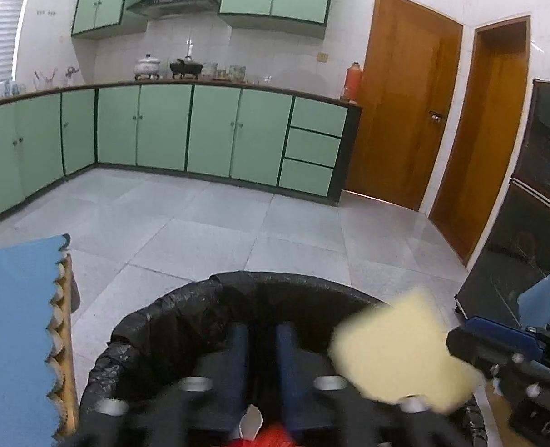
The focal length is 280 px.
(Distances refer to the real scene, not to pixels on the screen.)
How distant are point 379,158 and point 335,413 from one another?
2449 mm

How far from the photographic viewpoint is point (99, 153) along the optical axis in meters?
1.996

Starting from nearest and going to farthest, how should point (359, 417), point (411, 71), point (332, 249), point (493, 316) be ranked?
point (359, 417) → point (493, 316) → point (332, 249) → point (411, 71)

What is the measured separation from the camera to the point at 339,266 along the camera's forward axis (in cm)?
129.9

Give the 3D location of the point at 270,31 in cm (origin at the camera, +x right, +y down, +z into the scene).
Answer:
(-1.1, -160.8, 191.6)

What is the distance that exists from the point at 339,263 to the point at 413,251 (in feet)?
2.081

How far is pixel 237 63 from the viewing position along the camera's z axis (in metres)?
2.055

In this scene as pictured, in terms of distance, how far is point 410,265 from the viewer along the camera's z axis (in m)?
1.439

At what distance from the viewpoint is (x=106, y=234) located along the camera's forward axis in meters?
1.195

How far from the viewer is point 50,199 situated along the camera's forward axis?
1430 millimetres

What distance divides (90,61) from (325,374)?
316.5 centimetres

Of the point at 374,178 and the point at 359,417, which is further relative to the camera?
the point at 374,178

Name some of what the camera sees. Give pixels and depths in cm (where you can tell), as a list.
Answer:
- sponge [398, 358]
- dark cabinet [543, 204]
- black-lined trash bin [180, 313]: 24.4 cm

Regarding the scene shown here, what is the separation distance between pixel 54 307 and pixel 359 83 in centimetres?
207.8

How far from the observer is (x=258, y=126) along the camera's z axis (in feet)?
5.940

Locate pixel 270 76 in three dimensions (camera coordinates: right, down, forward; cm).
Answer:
(-2.0, -122.2, 208.6)

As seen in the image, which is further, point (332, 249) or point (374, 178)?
point (374, 178)

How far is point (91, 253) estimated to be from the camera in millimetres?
1049
